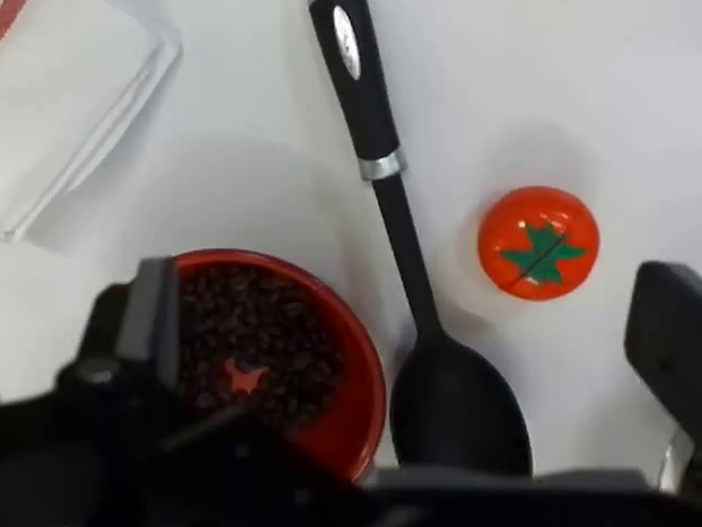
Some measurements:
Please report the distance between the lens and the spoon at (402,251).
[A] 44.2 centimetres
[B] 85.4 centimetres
A
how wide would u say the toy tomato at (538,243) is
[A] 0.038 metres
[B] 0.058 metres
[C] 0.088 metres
B
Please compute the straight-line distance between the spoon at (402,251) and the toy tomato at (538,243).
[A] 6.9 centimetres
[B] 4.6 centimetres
A
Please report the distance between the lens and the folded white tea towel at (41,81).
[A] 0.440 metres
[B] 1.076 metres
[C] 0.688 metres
A
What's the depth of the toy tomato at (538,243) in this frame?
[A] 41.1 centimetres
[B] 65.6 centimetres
A
